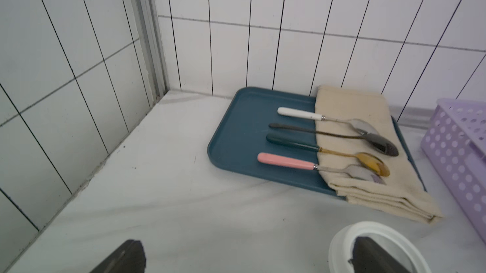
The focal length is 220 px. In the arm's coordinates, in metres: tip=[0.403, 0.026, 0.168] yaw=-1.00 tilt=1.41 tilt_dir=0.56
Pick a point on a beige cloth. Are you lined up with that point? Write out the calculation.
Beige cloth: pixel (401, 197)
Going straight down, the gripper lands: below the image
Gap right in the image ≈ 0.191 m
Gap up in the image ≈ 0.110 m
Image right, in the arm's axes = (cos(yaw), sin(yaw)) = (cos(-1.00), sin(-1.00)) = (0.540, -0.841)
Image up, in the arm's axes = (-sin(yaw), cos(yaw)) = (0.841, 0.540)
Move = gap right × image right + gap up × image up = 0.191 × (0.540, -0.841) + 0.110 × (0.841, 0.540) = (0.196, -0.101) m
Goal = tip + move = (0.403, 0.026) + (0.196, -0.101) = (0.599, -0.075) m
Length of the move = √(0.196² + (-0.101)²) = 0.220 m
Lined up (within 0.02 m)? 0.220 ≥ 0.02, so no
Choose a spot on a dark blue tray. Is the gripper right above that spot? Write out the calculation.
Dark blue tray: pixel (238, 141)
Going straight down, the gripper lands: below the image
Gap right in the image ≈ 0.006 m
Gap up in the image ≈ 0.226 m
Image right, in the arm's axes = (cos(yaw), sin(yaw)) = (cos(-1.00), sin(-1.00)) = (0.540, -0.841)
Image up, in the arm's axes = (-sin(yaw), cos(yaw)) = (0.841, 0.540)
Move = gap right × image right + gap up × image up = 0.006 × (0.540, -0.841) + 0.226 × (0.841, 0.540) = (0.193, 0.117) m
Goal = tip + move = (0.403, 0.026) + (0.193, 0.117) = (0.596, 0.143) m
Length of the move = √(0.193² + 0.117²) = 0.226 m
Lined up (within 0.02 m)? 0.226 ≥ 0.02, so no
